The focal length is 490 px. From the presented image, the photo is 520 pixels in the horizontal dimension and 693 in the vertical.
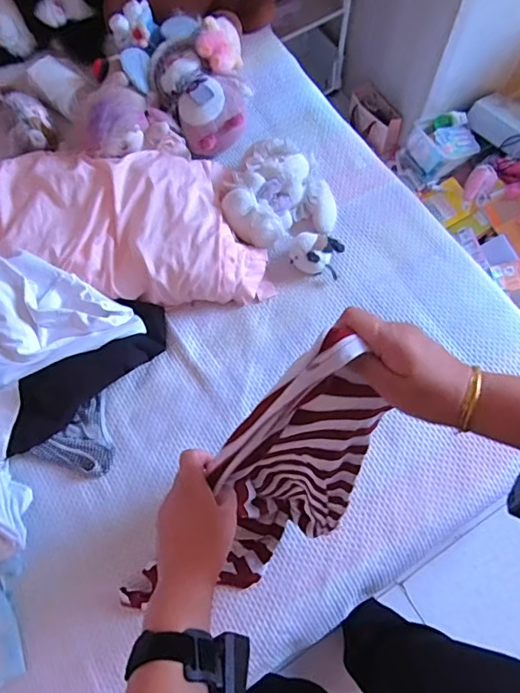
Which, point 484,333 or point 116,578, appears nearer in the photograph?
point 116,578

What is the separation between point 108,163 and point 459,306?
2.474 ft

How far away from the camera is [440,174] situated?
63.60 inches

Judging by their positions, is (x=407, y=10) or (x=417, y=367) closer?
(x=417, y=367)

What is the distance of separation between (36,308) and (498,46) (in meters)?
1.556

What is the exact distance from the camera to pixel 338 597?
0.827 metres

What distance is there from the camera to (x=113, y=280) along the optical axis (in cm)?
95.3

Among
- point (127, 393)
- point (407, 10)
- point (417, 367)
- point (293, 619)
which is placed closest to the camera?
point (417, 367)

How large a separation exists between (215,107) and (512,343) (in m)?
0.776

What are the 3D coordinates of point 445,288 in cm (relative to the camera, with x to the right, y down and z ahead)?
(38.1, -11.9, 100.5)

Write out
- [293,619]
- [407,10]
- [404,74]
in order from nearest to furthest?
[293,619] < [407,10] < [404,74]

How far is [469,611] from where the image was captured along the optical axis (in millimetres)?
1257

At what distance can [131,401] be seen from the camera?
3.089 feet

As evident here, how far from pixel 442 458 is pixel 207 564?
0.569 meters

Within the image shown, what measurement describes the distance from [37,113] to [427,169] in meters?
1.179

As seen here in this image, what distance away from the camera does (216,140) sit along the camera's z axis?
106.8 centimetres

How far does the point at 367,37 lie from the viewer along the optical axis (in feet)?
5.171

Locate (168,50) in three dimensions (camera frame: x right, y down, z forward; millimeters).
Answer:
(-204, -661, 1094)

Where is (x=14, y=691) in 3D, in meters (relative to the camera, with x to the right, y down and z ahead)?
(-0.395, 0.555, 0.786)

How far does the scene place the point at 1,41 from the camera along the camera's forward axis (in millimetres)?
1181

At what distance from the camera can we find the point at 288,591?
0.818 meters

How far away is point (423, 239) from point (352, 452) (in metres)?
0.673

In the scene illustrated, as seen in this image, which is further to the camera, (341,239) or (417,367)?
(341,239)
